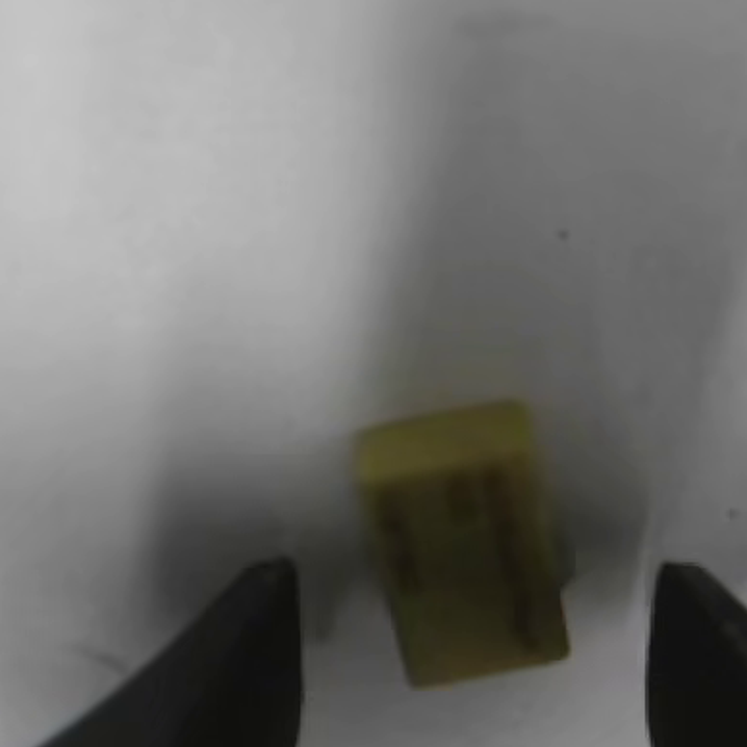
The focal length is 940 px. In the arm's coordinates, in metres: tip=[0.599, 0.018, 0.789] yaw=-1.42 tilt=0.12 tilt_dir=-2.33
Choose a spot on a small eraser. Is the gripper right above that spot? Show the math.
Small eraser: at (464, 545)
Going straight down, the gripper lands at: (474, 657)
Gap right in the image ≈ -0.002 m
Gap up in the image ≈ 0.016 m
Image right, in the arm's axes = (cos(yaw), sin(yaw)) = (cos(-1.42), sin(-1.42)) = (0.150, -0.989)
Image up, in the arm's axes = (-sin(yaw), cos(yaw)) = (0.989, 0.150)
Move = gap right × image right + gap up × image up = -0.002 × (0.150, -0.989) + 0.016 × (0.989, 0.150) = (0.016, 0.004) m
Goal = tip + move = (0.599, 0.018) + (0.016, 0.004) = (0.615, 0.022) m
Distance to move = √(0.016² + 0.004²) = 0.016 m
Lined up (within 0.02 m)? 0.016 < 0.02, so yes
